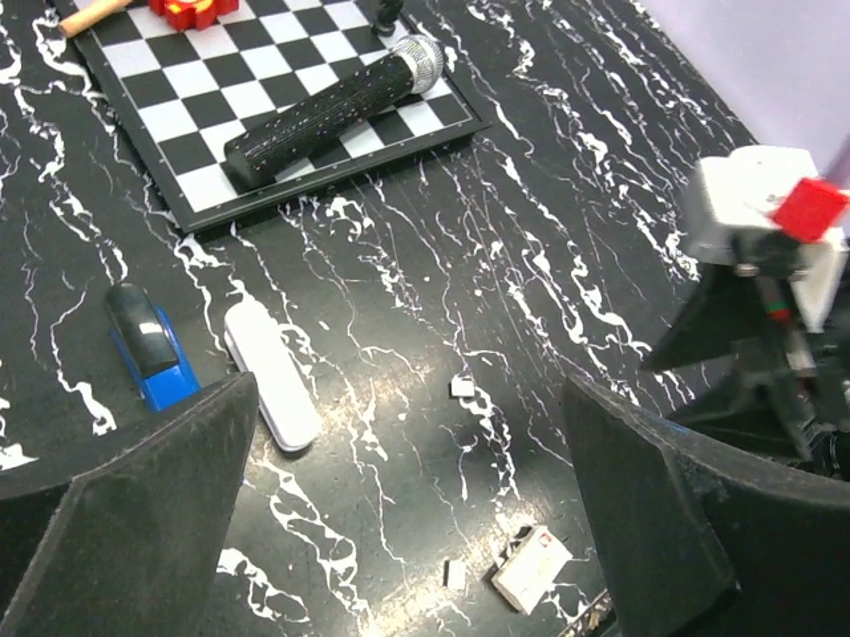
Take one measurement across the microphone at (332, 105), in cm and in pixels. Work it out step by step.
Real size ≈ 3.7 cm
Endpoints: (323, 89), (347, 129)
Apparent size = √((347 - 323)² + (129 - 89)²) = 47 px
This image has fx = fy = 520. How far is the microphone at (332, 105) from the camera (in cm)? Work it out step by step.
Depth = focal length × real size / apparent size = 520 × 3.7 / 47 = 40.9 cm
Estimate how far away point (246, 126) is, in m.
0.445
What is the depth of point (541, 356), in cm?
46.5
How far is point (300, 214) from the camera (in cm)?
45.2
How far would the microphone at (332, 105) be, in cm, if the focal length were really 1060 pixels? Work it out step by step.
Depth = focal length × real size / apparent size = 1060 × 3.7 / 47 = 83.4 cm
